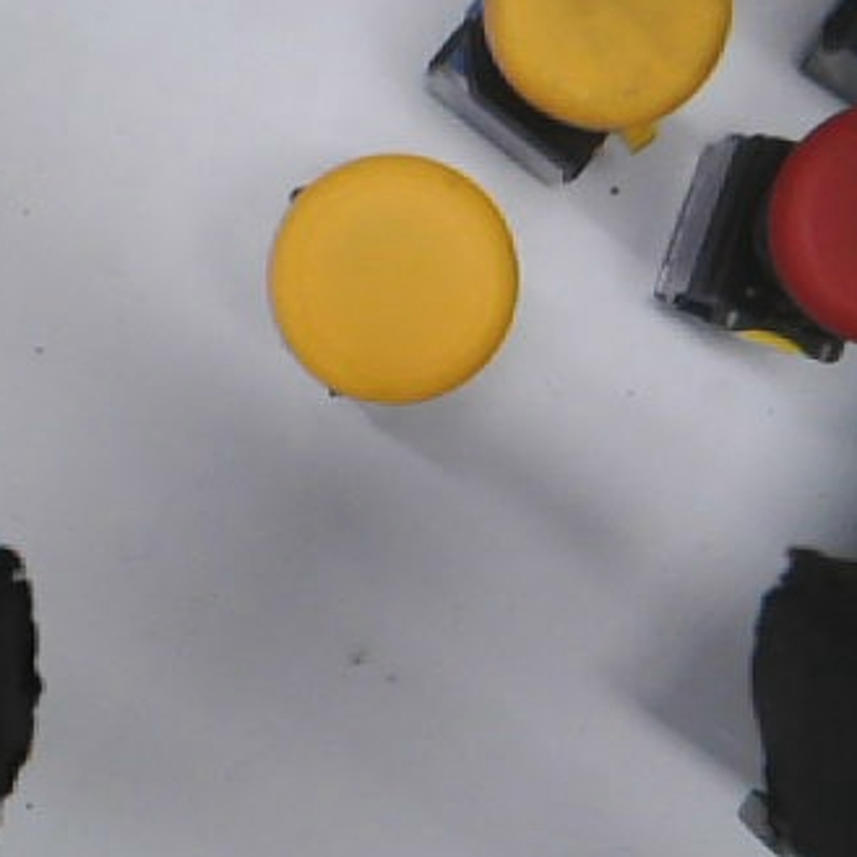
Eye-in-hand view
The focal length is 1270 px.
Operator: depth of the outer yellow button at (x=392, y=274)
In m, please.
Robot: 0.191 m.
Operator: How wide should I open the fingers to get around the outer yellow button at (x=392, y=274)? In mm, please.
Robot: 37 mm.
